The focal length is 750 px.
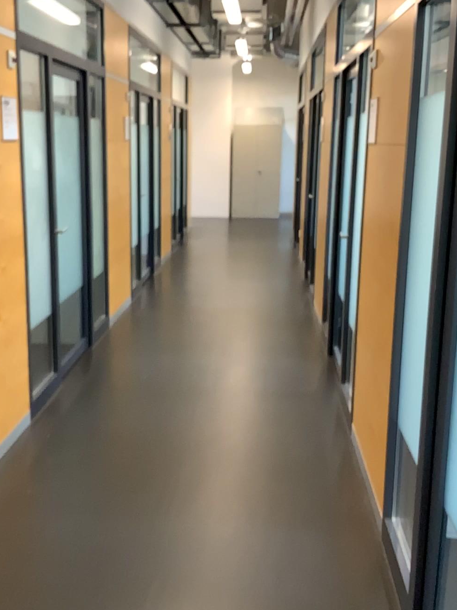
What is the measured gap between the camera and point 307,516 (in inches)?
128

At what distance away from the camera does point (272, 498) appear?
133 inches

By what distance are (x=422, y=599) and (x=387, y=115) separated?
2.05 m

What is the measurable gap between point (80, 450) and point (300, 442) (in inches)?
45.4

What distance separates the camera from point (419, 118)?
276cm

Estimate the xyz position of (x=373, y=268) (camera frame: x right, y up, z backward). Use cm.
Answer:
(70, 18, -364)

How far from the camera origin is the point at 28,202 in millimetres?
4253

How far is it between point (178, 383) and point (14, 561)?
7.08ft

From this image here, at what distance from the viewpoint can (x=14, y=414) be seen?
3.92 meters

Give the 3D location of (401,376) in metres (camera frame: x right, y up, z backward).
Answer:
(0.64, -0.26, -2.81)

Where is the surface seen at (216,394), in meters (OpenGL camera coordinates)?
(-0.07, -0.56, -4.72)

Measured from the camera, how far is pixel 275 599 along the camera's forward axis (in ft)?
8.73

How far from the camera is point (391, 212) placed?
3380 millimetres

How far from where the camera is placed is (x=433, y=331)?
7.69 feet

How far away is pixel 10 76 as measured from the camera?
142 inches

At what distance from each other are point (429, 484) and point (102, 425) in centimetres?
225

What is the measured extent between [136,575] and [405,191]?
1.78 metres
